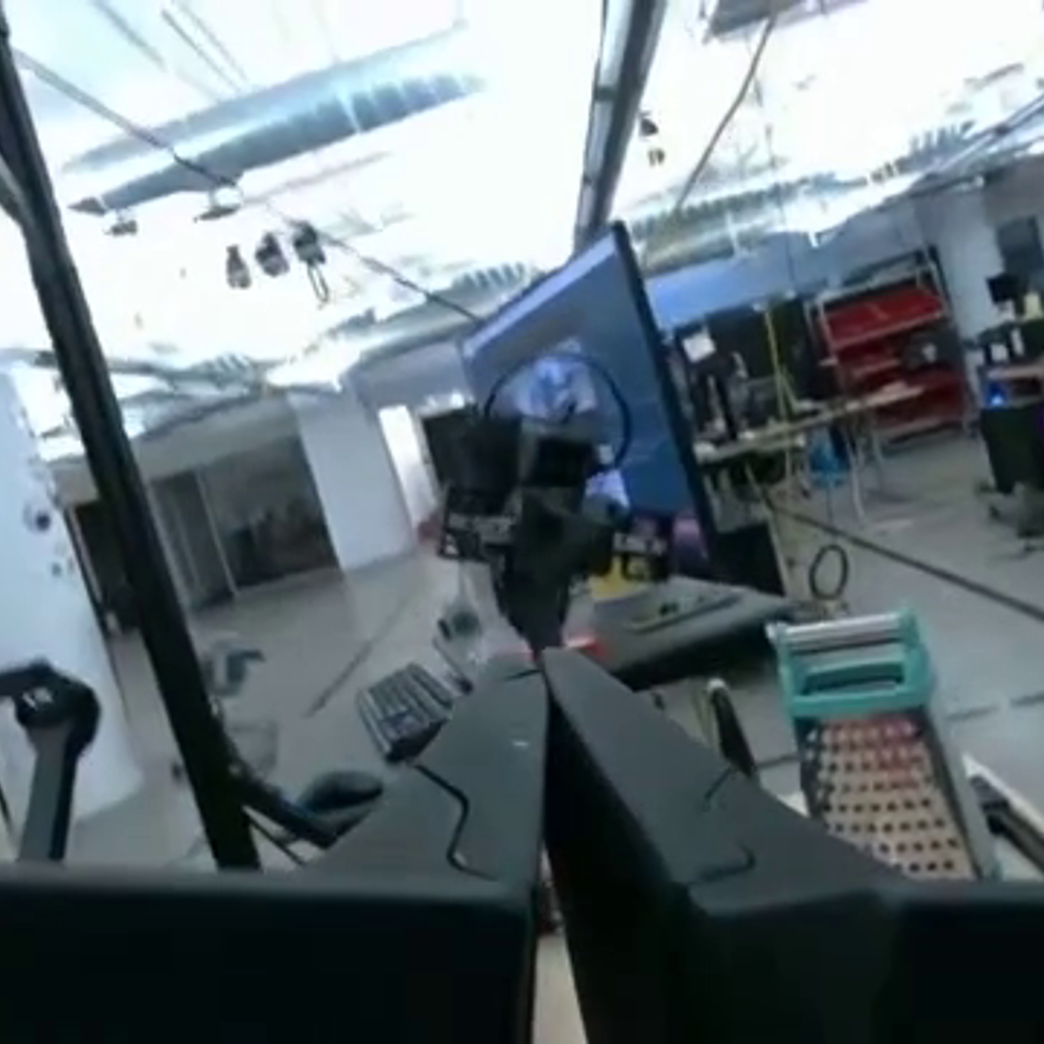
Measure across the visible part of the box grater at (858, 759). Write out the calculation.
Physical size ≈ 11.6 cm
Opposite edges: (802, 777), (943, 733)
Size in the image = √((943 - 802)² + (777 - 733)²) = 148 px
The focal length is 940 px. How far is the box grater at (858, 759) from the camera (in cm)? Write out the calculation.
Depth = focal length · physical size / size in the image = 940 · 11.6 / 148 = 73.7 cm
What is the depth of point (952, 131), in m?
5.34
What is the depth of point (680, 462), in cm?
113.3
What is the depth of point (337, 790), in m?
1.25
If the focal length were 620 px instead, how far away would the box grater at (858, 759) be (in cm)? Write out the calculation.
Depth = focal length · physical size / size in the image = 620 · 11.6 / 148 = 48.6 cm
